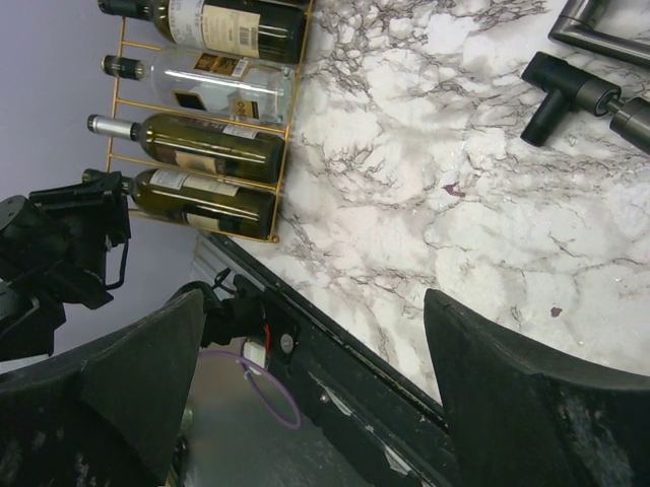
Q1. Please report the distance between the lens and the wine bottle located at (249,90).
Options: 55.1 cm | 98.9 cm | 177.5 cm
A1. 55.1 cm

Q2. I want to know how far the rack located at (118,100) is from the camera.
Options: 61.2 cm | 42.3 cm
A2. 61.2 cm

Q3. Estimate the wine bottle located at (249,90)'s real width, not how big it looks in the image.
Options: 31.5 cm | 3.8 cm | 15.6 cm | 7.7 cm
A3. 7.7 cm

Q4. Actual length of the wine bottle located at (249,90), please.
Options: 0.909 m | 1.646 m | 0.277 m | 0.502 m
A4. 0.277 m

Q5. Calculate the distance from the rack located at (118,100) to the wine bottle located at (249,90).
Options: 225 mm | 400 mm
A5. 225 mm

